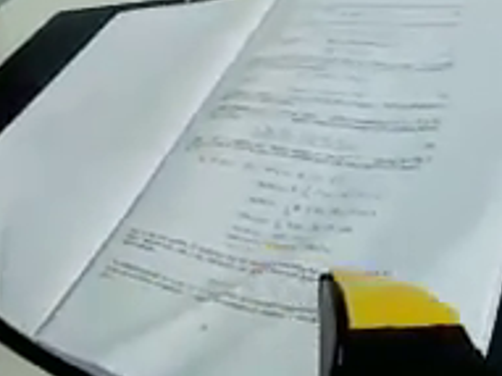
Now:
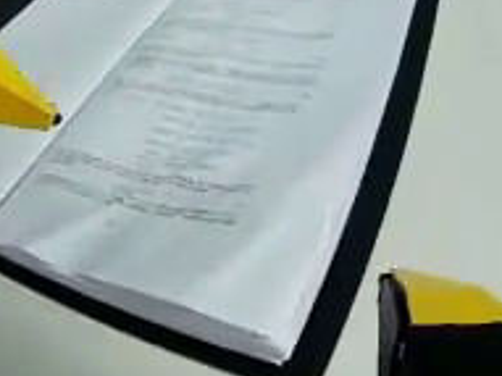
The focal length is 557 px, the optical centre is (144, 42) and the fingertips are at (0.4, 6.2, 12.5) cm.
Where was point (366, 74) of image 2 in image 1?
[496, 110]
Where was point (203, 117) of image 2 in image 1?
[308, 180]
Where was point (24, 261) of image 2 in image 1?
[100, 375]
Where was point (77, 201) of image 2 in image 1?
[161, 297]
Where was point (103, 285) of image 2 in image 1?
out of view
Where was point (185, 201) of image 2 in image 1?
[297, 295]
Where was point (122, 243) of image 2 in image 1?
[222, 354]
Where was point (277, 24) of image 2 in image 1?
[381, 56]
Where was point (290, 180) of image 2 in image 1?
[428, 259]
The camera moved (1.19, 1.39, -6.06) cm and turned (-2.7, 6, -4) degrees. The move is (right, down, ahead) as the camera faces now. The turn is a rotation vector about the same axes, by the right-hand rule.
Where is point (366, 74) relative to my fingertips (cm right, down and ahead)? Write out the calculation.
In image 1: (496, 110)
Lens distortion: too large to triangulate
Depth by eye ≈ 29.6 cm
Right of the camera ≈ 12.5 cm
Down from the camera ≈ 1.9 cm
From the fingertips = (right, down, depth) - fingertips = (12.5, 1.9, 29.6) - (0.4, 6.2, 12.5) = (12.1, -4.3, 17.1) cm
Between the fingers? no
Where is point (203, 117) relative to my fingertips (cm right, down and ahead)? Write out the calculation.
In image 1: (308, 180)
Lens distortion: too large to triangulate
Depth by eye ≈ 31.2 cm
Right of the camera = (x - centre x) * depth / focal length = (203 - 144) * 31.2 / 557 = 3.3 cm
Down from the camera = (y - centre y) * depth / focal length = (117 - 42) * 31.2 / 557 = 4.2 cm
From the fingertips = (right, down, depth) - fingertips = (3.3, 4.2, 31.2) - (0.4, 6.2, 12.5) = (2.9, -2.0, 18.7) cm
Between the fingers? no
